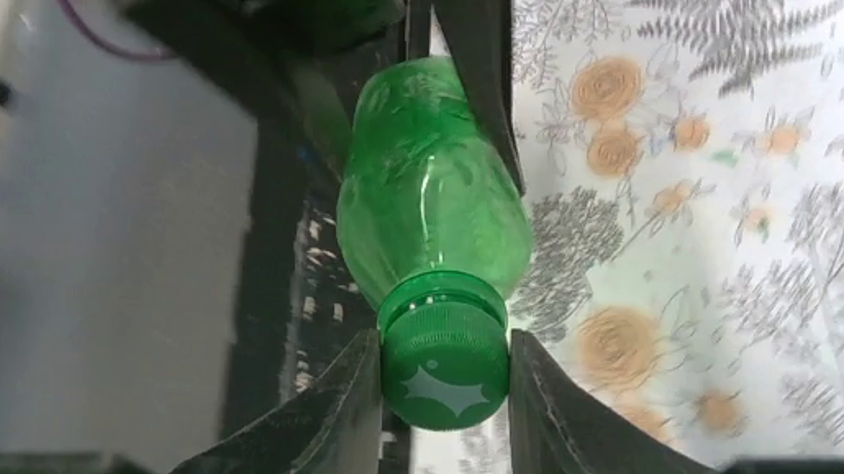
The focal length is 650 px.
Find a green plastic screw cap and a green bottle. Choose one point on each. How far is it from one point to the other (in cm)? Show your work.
Green plastic screw cap: pixel (444, 346), depth ~ 14.2 cm
Green bottle: pixel (433, 228), depth ~ 16.6 cm
Offset across the image ~ 2.8 cm
Depth offset = 16.6 - 14.2 = 2.4 cm
Total distance = sqrt(offset across the image**2 + depth offset**2) = sqrt(2.8**2 + 2.4**2) = 3.7 cm
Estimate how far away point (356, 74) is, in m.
0.46
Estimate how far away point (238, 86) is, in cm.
19.3
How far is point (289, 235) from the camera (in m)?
0.43
